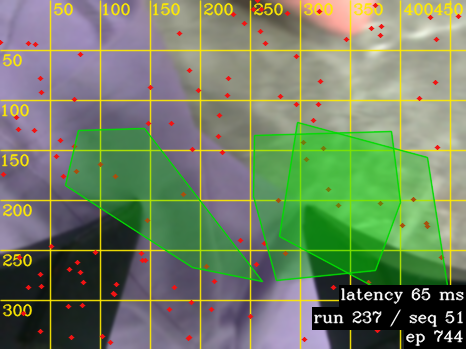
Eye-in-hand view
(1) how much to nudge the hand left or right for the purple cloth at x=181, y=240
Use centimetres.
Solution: Left by 2.3 centimeters
